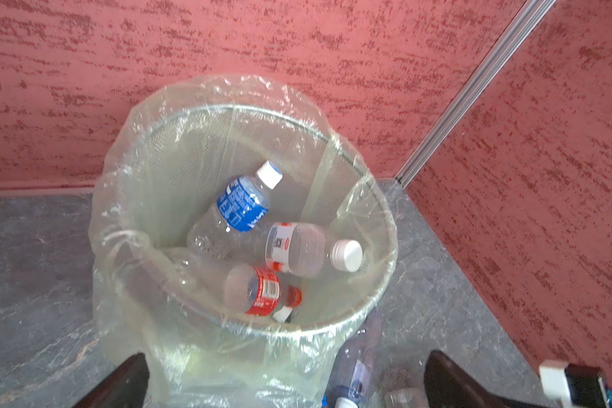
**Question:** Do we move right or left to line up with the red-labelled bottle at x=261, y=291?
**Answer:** For the red-labelled bottle at x=261, y=291, it's left.

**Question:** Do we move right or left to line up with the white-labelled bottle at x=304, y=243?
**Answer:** For the white-labelled bottle at x=304, y=243, it's right.

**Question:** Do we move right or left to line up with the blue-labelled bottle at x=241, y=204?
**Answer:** For the blue-labelled bottle at x=241, y=204, it's left.

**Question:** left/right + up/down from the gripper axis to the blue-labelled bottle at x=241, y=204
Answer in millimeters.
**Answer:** The gripper should go 56 millimeters left and 80 millimeters down.

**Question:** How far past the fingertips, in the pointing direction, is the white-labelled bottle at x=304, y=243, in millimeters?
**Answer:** About 219 millimeters along the axis.

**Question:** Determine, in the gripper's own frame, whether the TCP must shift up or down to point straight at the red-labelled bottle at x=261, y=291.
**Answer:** In the gripper frame, the vertical direction toward the red-labelled bottle at x=261, y=291 is down.

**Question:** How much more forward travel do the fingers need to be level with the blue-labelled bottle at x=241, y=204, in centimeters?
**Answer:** 28.3 centimeters.

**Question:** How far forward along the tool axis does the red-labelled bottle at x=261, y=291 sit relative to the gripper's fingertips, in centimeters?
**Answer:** 21.4 centimeters from the fingertips.

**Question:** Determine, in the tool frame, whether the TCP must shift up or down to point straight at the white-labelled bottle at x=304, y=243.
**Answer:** Move the gripper down.

